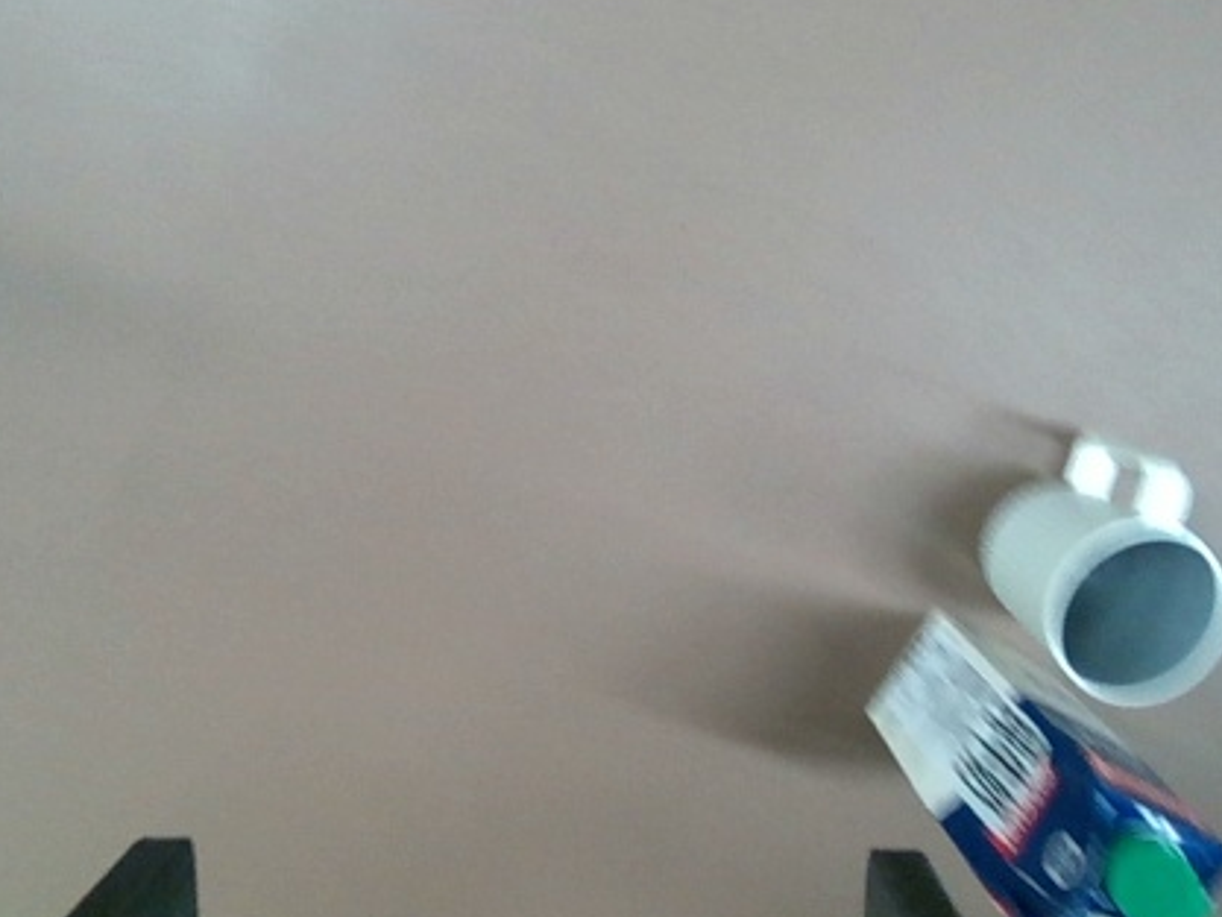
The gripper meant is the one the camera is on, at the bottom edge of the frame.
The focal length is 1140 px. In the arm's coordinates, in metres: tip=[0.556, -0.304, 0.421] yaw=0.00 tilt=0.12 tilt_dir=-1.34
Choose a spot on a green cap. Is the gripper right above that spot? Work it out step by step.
Green cap: pixel (1153, 880)
Going straight down, the gripper lands at: (559, 431)
Offset right in the picture: about 0.213 m
Offset up in the picture: about -0.135 m
Picture right, in the arm's axes = (cos(yaw), sin(yaw)) = (cos(0.00), sin(0.00)) = (1.000, 0.000)
Picture up, in the arm's axes = (-sin(yaw), cos(yaw)) = (0.000, 1.000)
Move = offset right * picture right + offset up * picture up = 0.213 * (1.000, 0.000) + (-0.135) * (0.000, 1.000) = (0.213, -0.135) m
New position = tip + move = (0.556, -0.304) + (0.213, -0.135) = (0.769, -0.439) m
Distance to move = sqrt(0.213^2 + (-0.135)^2) = 0.252 m
Lined up (within 0.02 m)? 0.252 >= 0.02, so no
